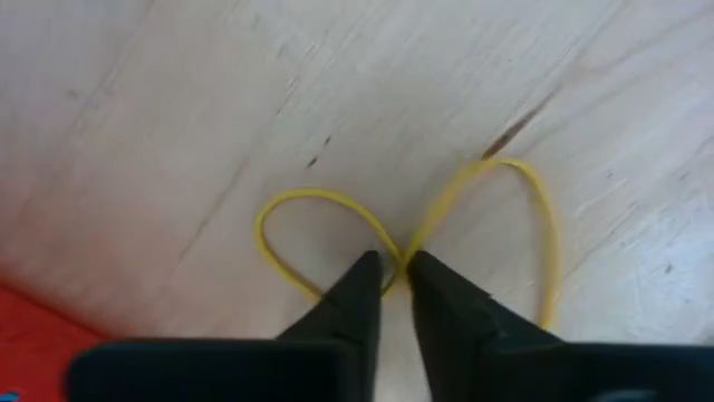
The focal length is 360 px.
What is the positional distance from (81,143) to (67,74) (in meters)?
0.017

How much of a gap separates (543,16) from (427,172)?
0.138 feet

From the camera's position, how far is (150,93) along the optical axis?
8.9 centimetres

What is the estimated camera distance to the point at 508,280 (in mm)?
85

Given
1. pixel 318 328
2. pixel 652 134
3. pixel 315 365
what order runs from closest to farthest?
pixel 315 365, pixel 318 328, pixel 652 134

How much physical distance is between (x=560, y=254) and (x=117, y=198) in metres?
0.113

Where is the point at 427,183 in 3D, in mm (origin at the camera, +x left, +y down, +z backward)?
(-17, -5, -89)

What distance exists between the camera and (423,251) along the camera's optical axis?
0.095m

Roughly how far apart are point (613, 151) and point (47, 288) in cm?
15.6

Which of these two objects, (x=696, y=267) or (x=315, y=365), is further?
(x=696, y=267)

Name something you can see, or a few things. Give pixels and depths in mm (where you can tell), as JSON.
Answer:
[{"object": "red basket", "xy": [27, 334], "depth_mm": 95}, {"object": "wooden table", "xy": [223, 101], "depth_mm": 88}, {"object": "yellow rubber band", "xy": [447, 223]}]

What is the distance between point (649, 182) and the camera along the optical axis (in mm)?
84

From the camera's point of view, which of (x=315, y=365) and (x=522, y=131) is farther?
(x=522, y=131)

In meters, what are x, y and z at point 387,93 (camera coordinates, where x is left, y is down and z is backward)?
(-0.006, -0.026, -0.084)

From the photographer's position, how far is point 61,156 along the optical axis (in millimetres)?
95

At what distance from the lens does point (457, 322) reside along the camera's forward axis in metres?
0.066

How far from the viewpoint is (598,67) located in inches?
3.13

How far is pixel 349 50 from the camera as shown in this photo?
0.083 meters
